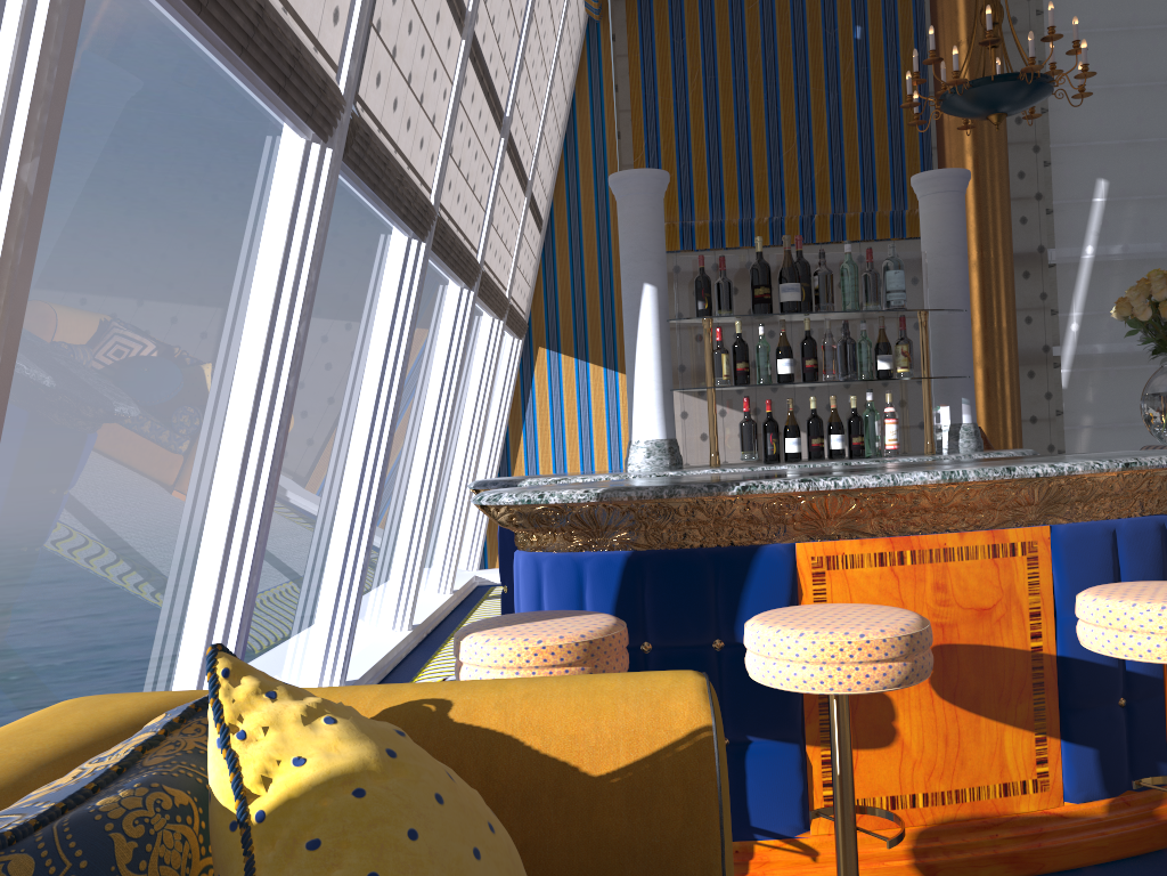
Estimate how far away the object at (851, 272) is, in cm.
384.0
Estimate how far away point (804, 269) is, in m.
3.808
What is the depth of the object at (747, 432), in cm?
381.0
